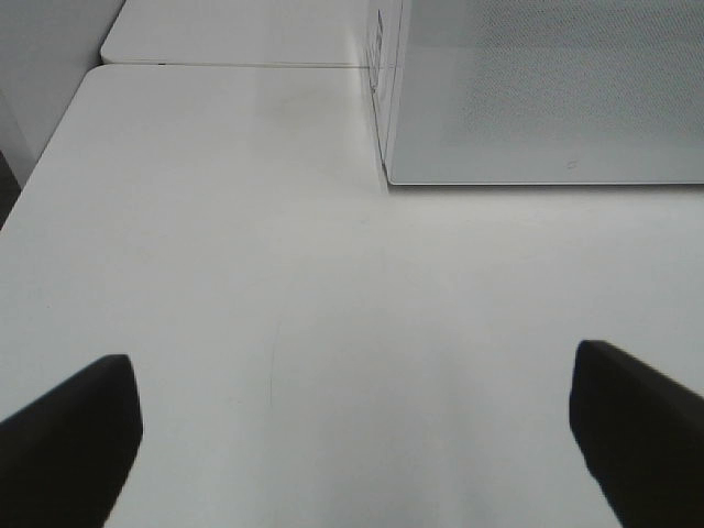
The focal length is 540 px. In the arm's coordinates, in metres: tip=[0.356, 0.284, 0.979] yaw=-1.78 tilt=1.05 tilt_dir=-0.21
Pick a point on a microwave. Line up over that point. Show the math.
Microwave: pixel (497, 92)
Going straight down, the gripper lands: below the image
Offset right in the image ≈ 0.128 m
Offset up in the image ≈ 0.333 m
Image right, in the arm's axes = (cos(yaw), sin(yaw)) = (cos(-1.78), sin(-1.78)) = (-0.208, -0.978)
Image up, in the arm's axes = (-sin(yaw), cos(yaw)) = (0.978, -0.208)
Move = offset right × image right + offset up × image up = 0.128 × (-0.208, -0.978) + 0.333 × (0.978, -0.208) = (0.299, -0.194) m
Goal = tip + move = (0.356, 0.284) + (0.299, -0.194) = (0.655, 0.090) m
Distance to move = √(0.299² + (-0.194)²) = 0.356 m
Lined up already (within 0.02 m)? 0.356 ≥ 0.02, so no
